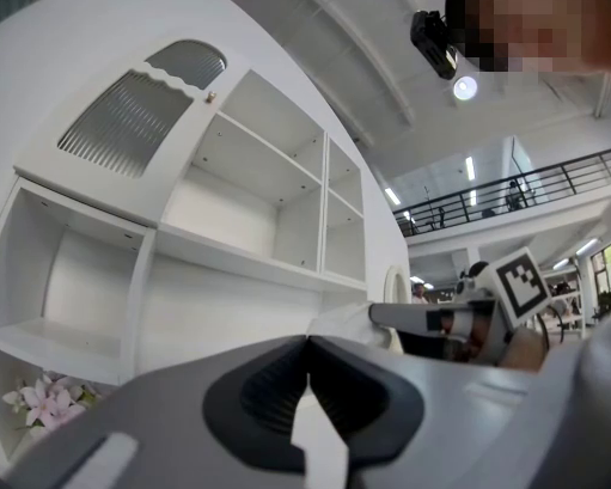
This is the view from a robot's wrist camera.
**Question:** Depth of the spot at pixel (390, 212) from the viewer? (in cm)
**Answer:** 200.4 centimeters

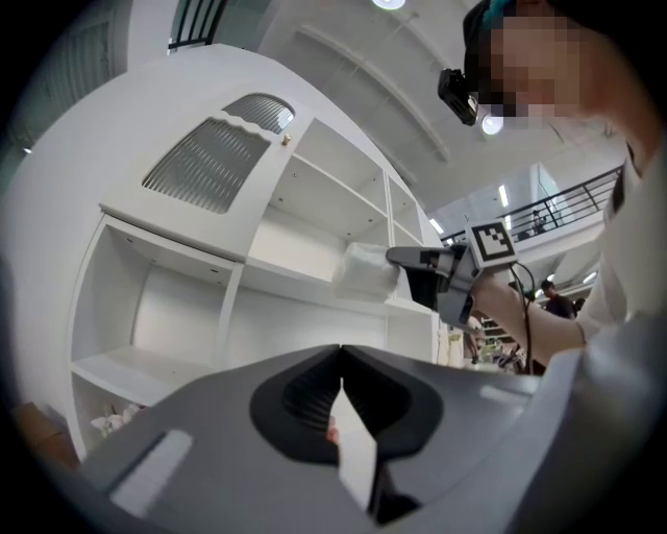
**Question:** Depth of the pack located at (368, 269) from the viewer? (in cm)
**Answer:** 25.1 centimeters

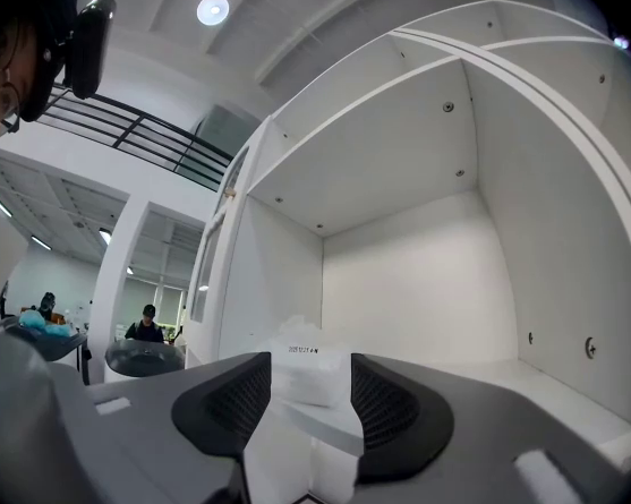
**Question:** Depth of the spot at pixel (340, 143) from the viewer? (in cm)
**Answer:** 22.8 centimeters

